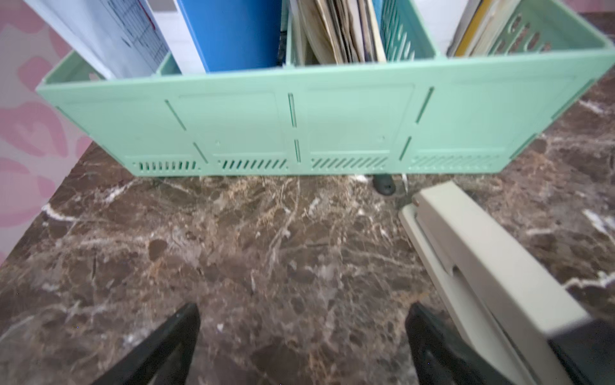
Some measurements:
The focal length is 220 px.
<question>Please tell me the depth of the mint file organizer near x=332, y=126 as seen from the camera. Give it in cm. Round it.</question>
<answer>approx. 14 cm</answer>
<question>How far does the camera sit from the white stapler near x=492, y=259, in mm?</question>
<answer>approx. 104 mm</answer>
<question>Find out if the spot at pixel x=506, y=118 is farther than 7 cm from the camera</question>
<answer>yes</answer>
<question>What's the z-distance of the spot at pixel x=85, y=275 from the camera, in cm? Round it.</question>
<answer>approx. 16 cm</answer>
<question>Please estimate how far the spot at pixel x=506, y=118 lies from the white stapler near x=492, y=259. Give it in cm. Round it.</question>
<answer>approx. 9 cm</answer>
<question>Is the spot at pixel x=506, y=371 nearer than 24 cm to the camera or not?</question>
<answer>yes</answer>
